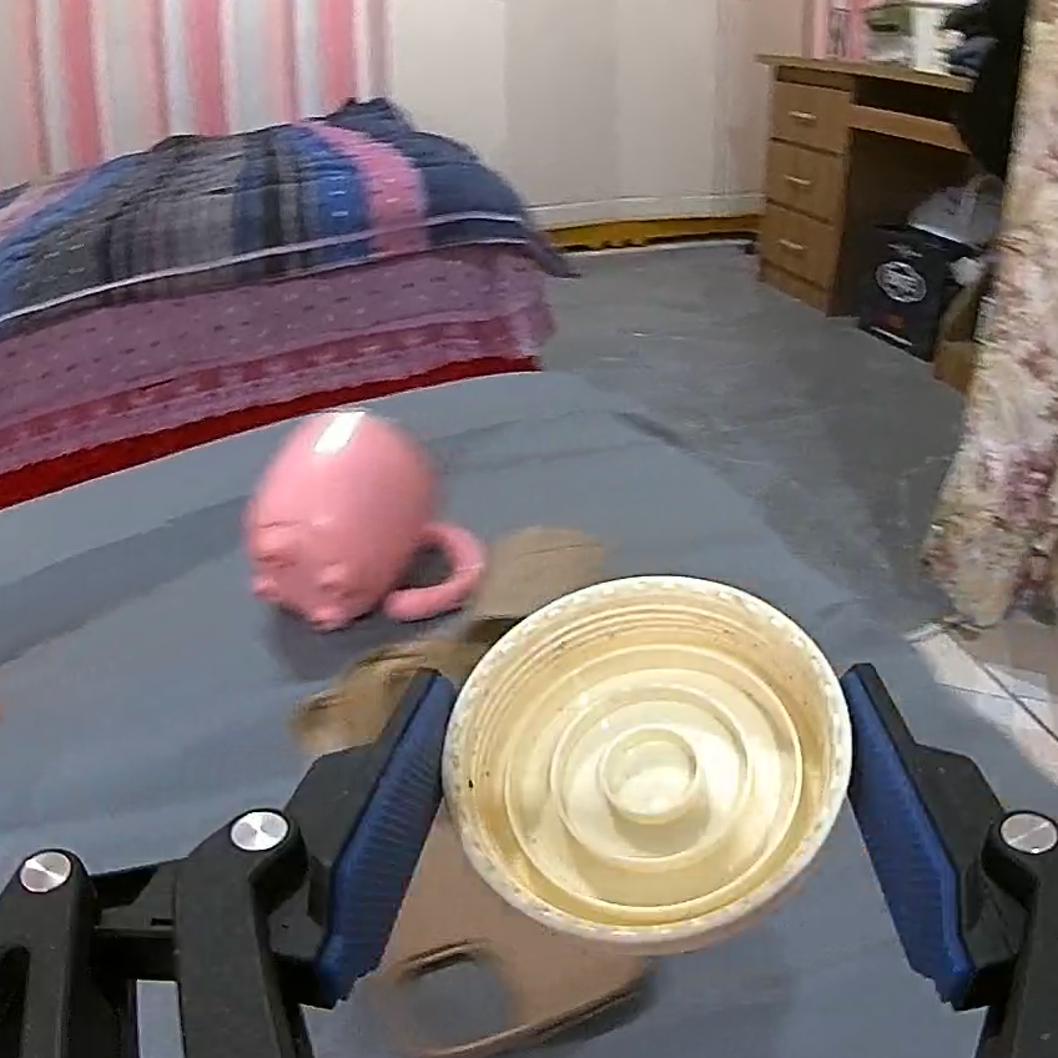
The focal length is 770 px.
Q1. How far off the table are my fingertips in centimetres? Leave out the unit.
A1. 12.3

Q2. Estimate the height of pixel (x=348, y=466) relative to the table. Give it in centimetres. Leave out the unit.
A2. 6.0

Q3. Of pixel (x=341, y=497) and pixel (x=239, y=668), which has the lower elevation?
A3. pixel (x=239, y=668)

